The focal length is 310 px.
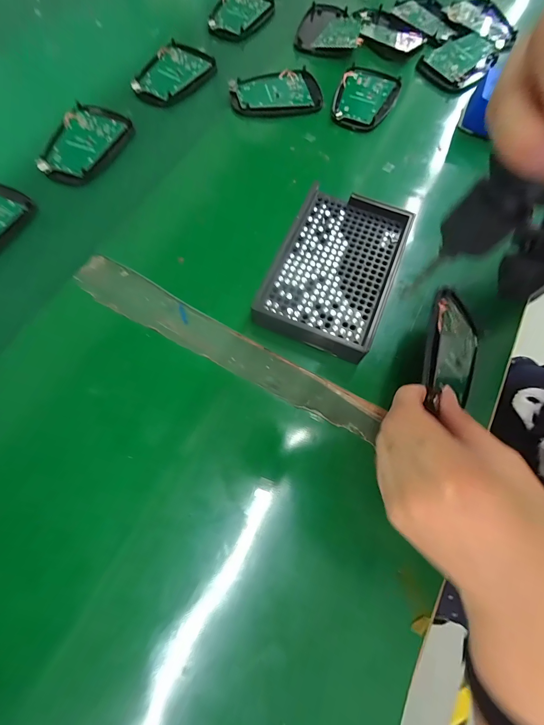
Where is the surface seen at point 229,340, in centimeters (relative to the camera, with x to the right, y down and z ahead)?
(-3.3, -1.7, 24.2)

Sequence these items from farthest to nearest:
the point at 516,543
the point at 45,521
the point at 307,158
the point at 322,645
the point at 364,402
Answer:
the point at 322,645
the point at 45,521
the point at 307,158
the point at 364,402
the point at 516,543

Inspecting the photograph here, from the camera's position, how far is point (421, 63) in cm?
36.2

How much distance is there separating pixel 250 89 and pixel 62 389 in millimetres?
416

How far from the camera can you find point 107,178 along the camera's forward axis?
307 mm

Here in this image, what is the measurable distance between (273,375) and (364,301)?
0.300 ft

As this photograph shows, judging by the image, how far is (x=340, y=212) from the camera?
271 mm

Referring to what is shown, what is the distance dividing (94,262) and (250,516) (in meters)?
0.407

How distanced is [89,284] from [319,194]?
21.1 centimetres

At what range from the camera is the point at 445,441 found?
14.7 cm

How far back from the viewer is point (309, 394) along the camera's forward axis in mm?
228

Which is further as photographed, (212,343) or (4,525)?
(4,525)

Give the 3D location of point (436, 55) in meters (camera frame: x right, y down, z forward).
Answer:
(0.193, -0.359, 0.364)

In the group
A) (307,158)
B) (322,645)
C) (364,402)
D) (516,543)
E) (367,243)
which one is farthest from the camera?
(322,645)

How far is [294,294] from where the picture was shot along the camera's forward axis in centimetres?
24.2

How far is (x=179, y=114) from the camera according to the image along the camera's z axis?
1.086 feet

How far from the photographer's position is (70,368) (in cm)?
40.0

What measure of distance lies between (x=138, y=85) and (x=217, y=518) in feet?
1.828

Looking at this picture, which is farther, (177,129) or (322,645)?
(322,645)

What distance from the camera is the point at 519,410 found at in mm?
307

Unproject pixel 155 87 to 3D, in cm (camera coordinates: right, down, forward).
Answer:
(-12.5, -29.6, 33.4)

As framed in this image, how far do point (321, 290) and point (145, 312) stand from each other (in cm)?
14.1

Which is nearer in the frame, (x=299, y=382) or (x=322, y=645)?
(x=299, y=382)
